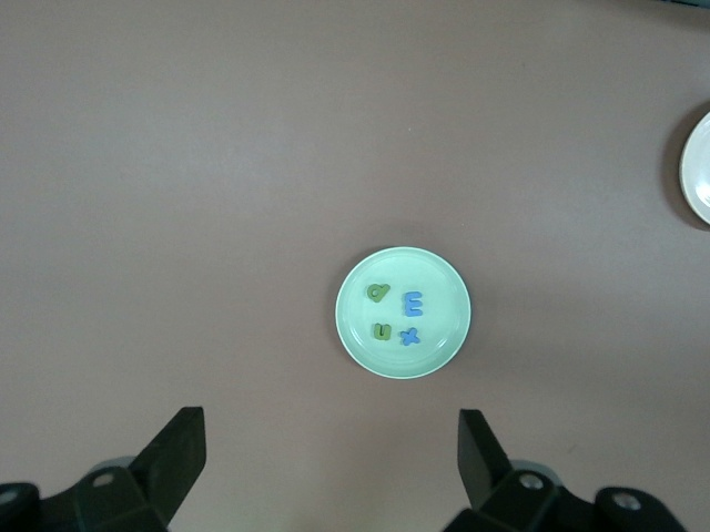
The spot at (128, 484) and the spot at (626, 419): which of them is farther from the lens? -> The spot at (626, 419).
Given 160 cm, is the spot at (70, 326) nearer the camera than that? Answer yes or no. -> Yes.
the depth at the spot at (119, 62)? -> 61.5 cm.
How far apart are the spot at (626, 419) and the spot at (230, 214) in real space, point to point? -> 70.7 cm.
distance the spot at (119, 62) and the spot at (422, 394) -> 67.0 cm.
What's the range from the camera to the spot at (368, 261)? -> 63.1 cm.
